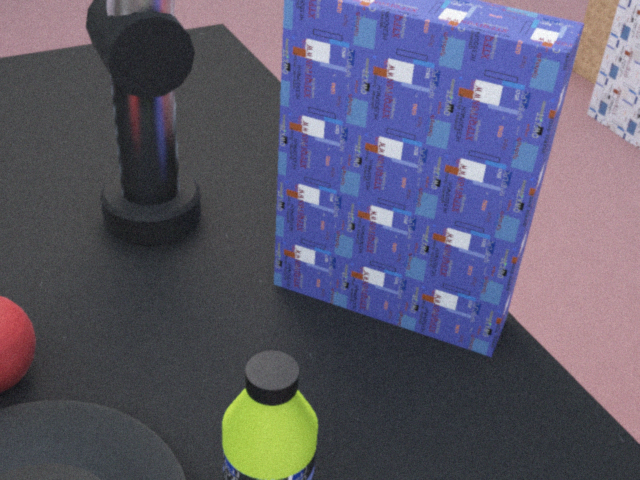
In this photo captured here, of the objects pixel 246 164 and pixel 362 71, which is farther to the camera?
pixel 246 164

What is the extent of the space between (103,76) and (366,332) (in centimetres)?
53.3

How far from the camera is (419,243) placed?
2.208ft

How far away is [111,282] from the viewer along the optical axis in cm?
75.5

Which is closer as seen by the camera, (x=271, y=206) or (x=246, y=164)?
(x=271, y=206)

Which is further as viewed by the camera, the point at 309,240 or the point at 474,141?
the point at 309,240

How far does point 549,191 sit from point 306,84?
2.043 metres

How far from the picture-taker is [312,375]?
68.1 centimetres

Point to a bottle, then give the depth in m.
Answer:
(270, 424), 0.478 m

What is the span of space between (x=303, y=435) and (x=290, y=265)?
270 millimetres

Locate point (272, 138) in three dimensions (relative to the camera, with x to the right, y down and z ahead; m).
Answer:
(-0.054, -0.115, 0.964)

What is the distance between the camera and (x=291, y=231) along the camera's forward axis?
0.721 m

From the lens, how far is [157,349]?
2.275ft

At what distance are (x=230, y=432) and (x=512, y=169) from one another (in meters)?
0.272

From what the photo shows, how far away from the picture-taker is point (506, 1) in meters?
3.720

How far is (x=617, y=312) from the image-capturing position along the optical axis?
2.138 meters

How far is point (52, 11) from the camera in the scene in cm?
335.5

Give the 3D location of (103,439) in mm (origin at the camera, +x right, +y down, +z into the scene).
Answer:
(-153, 141, 603)
